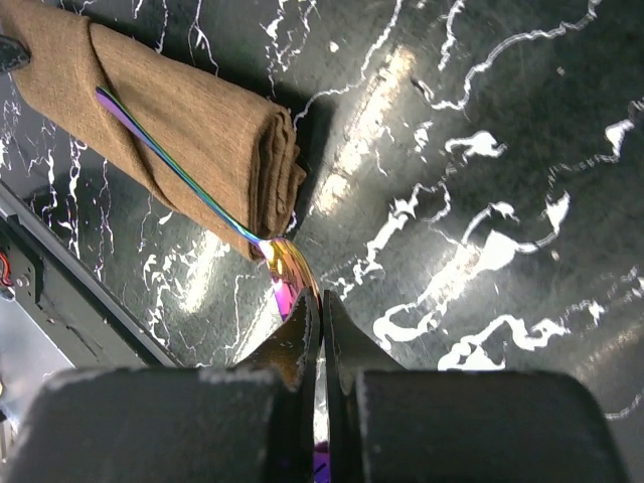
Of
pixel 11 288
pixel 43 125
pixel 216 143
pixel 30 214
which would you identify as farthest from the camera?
pixel 11 288

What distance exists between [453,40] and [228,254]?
18.5 cm

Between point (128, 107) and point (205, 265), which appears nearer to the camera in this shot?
point (128, 107)

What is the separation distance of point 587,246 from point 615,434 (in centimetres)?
9.1

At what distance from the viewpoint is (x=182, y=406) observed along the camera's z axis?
32 mm

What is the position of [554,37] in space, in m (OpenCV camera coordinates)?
(0.084, -0.076, 0.142)

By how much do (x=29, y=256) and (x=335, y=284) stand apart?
376 mm

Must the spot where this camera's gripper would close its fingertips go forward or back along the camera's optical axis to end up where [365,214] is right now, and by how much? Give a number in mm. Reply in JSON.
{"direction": "forward", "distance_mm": 56}

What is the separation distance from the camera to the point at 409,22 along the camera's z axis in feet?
0.542

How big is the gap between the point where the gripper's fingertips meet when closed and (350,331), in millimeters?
51

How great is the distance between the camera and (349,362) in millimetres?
78

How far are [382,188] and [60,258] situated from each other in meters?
0.374

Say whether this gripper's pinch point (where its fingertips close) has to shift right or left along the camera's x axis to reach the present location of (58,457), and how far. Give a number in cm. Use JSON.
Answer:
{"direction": "left", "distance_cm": 1.8}

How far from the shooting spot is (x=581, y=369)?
17.5 cm

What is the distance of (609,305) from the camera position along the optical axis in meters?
0.161

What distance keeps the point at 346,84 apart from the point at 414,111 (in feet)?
0.119

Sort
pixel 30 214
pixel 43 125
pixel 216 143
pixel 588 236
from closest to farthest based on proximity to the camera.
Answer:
1. pixel 588 236
2. pixel 216 143
3. pixel 43 125
4. pixel 30 214

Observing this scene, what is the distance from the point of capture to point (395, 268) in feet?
0.677

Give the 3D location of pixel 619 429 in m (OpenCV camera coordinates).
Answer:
(0.131, 0.082, 0.174)

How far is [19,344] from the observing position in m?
0.549

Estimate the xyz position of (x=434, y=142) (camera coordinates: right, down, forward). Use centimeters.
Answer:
(4.8, -4.6, 17.6)

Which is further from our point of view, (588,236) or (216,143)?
(216,143)

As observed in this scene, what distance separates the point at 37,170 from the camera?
0.368 meters

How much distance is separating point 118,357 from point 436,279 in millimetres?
354

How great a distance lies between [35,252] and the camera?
0.424 m

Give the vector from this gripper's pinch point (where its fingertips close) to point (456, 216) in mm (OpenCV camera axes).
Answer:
(62, -33, 33)
